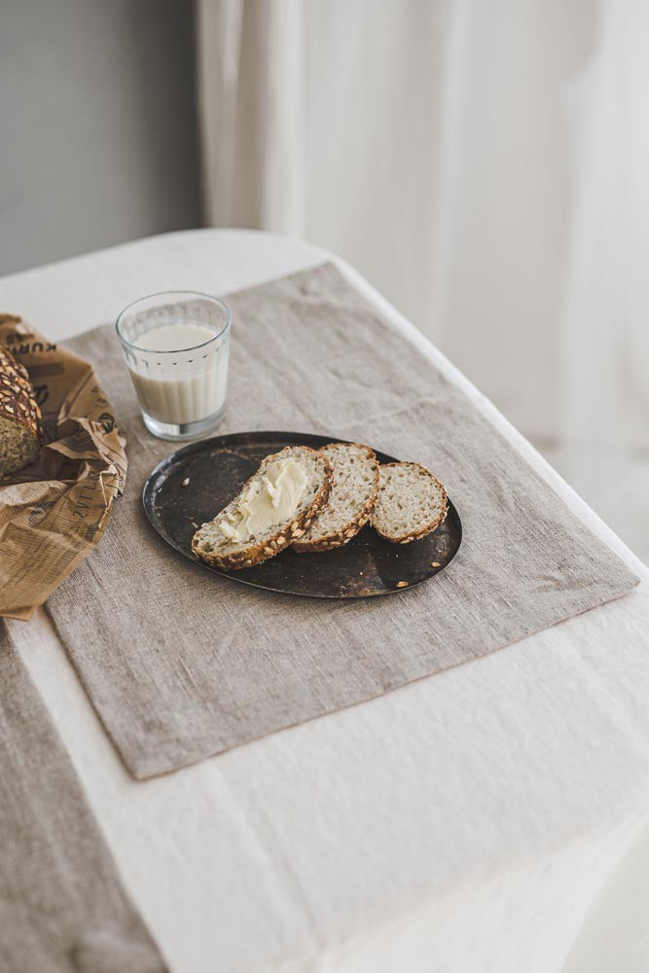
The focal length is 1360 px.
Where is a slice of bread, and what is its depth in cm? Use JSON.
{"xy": [276, 531], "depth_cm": 92.5}
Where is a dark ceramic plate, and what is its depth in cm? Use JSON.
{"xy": [288, 566], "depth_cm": 93.0}
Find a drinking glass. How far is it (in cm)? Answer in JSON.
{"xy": [177, 361], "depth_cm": 101.6}
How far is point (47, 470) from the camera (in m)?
1.021
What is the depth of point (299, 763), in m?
0.821
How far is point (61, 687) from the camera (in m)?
0.865
